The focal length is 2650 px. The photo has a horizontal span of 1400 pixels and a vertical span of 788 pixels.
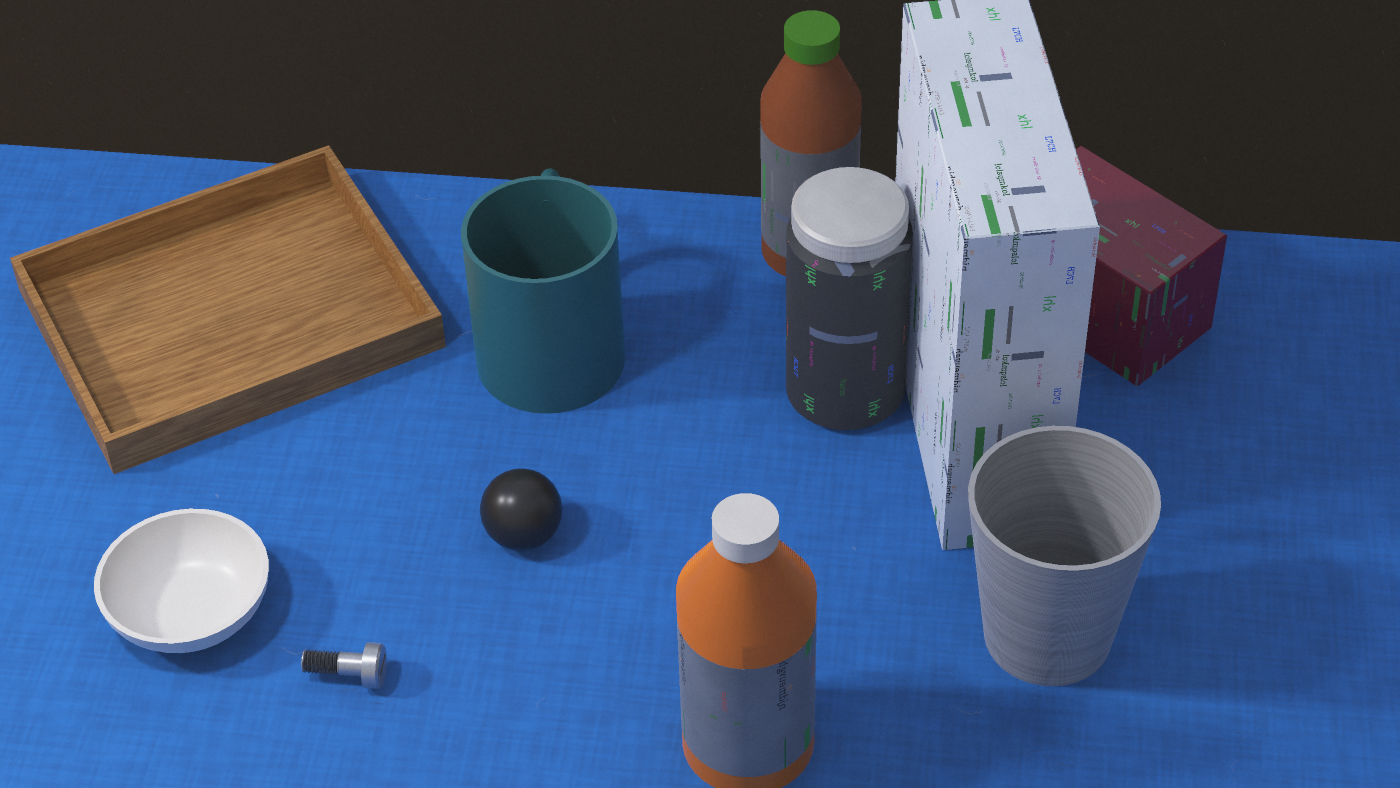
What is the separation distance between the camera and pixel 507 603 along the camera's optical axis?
1.363m

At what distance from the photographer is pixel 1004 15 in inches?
52.29

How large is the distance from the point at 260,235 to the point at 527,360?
0.221 meters

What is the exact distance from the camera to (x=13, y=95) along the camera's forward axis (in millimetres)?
2069

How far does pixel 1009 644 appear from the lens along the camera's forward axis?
4.277ft

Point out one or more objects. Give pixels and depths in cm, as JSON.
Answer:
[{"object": "mug", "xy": [545, 319], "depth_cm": 140.1}, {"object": "jar", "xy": [847, 298], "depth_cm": 136.0}]

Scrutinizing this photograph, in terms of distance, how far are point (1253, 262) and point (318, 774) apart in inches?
24.11

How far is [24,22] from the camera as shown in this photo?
6.604 feet

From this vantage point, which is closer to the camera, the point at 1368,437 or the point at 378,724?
the point at 378,724

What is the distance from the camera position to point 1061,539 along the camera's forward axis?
4.388 feet

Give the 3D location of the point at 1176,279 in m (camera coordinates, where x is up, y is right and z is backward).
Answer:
(0.061, 0.255, -1.419)

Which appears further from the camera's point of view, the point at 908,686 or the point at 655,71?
the point at 655,71

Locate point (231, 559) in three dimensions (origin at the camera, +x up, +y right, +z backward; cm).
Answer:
(-8.6, -24.3, -137.5)

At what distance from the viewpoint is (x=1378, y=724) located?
1.300 metres

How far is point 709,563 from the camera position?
119.5 cm

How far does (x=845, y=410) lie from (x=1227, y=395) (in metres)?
0.213

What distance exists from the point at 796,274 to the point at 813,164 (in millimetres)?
108
